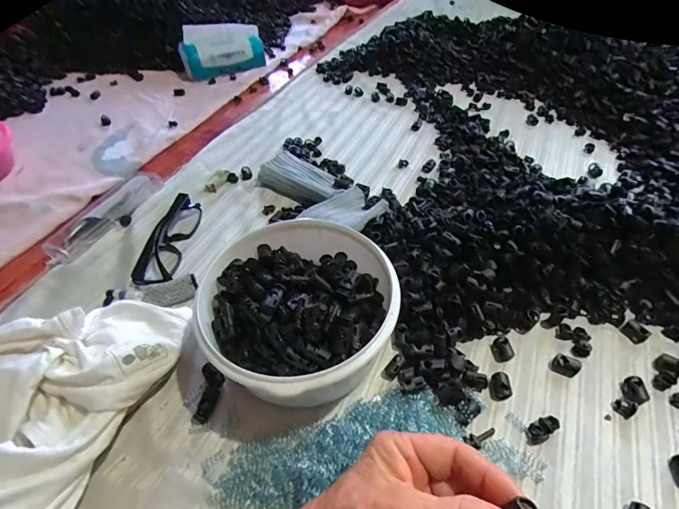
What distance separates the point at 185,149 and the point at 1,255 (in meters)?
0.30

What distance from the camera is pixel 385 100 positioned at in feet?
2.23

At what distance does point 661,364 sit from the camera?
0.32 m

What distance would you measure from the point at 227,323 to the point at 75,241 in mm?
285

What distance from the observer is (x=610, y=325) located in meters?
0.35

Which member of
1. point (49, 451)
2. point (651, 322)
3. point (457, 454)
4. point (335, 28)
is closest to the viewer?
point (457, 454)

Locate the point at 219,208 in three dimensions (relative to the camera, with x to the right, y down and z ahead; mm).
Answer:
(-159, -61, 499)

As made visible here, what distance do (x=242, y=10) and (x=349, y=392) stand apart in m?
0.98

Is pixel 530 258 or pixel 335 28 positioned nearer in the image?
pixel 530 258

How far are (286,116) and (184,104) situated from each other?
0.23m

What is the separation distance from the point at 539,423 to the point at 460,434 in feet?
0.21

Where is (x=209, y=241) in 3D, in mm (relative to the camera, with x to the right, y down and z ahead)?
(-160, -17, 462)

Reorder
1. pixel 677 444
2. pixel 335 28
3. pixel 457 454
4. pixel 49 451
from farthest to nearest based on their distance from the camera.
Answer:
pixel 335 28 → pixel 677 444 → pixel 49 451 → pixel 457 454

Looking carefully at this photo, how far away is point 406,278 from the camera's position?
1.180 ft

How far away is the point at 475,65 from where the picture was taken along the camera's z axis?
71.2cm

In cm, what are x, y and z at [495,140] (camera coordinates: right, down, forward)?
(23.0, -16.8, 55.2)

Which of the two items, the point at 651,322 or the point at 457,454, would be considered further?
the point at 651,322

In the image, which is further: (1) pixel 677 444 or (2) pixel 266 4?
(2) pixel 266 4

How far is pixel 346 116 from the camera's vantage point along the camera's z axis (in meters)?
0.65

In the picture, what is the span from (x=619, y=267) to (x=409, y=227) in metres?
0.20

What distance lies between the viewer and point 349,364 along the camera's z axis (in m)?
0.26

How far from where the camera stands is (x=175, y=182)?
53.1cm

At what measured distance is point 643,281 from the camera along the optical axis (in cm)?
35.8
